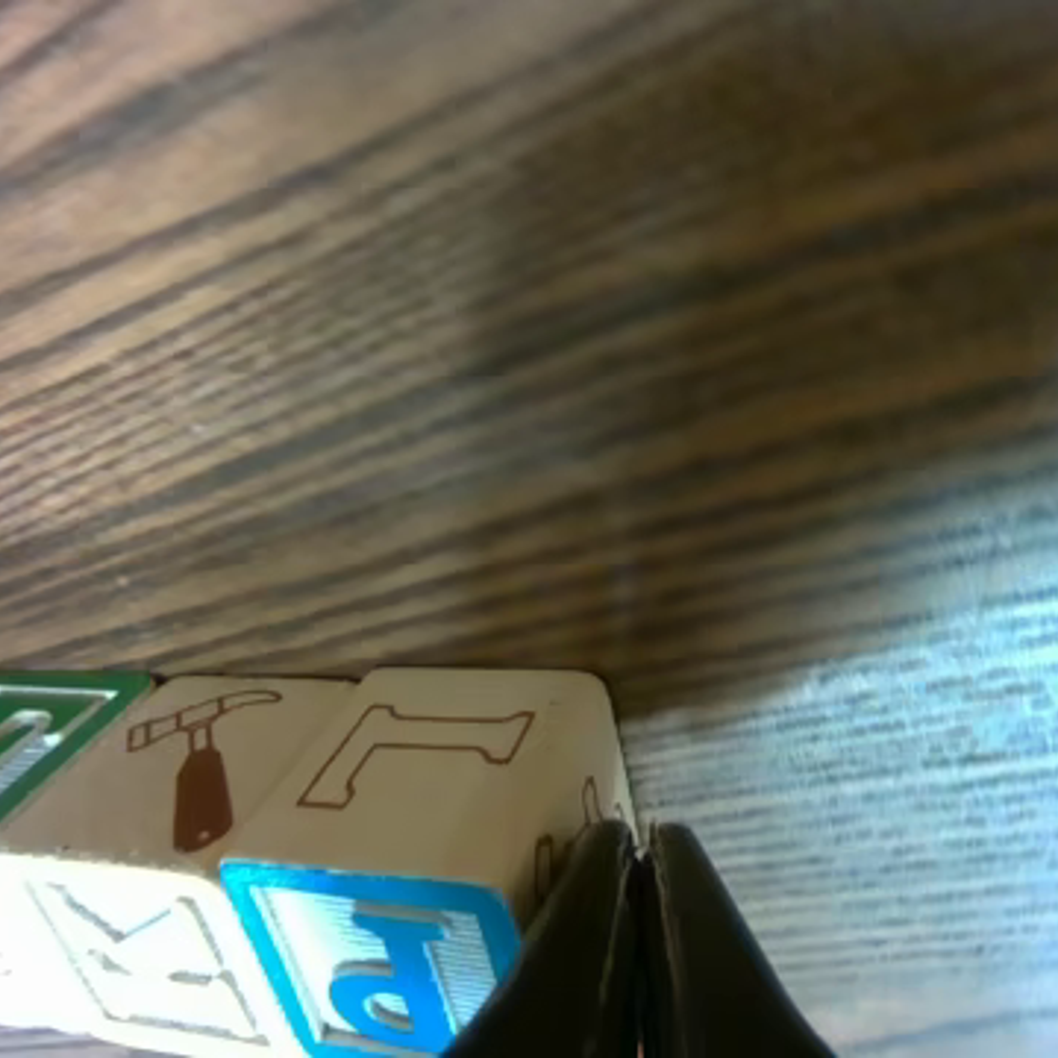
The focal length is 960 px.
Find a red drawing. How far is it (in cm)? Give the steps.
Pixel: (386, 730)
Endpoints: (324, 765), (529, 712)
Size in the image = √((529 - 324)² + (765 - 712)²) = 212 px
True size ≈ 2.2 cm
Depth = focal length · true size / size in the image = 960 · 2.2 / 212 = 10.0 cm
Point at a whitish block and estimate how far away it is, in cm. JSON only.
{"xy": [398, 850], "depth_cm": 8.5}
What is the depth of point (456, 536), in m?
0.101
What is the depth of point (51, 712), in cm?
11.8
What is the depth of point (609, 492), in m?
0.095
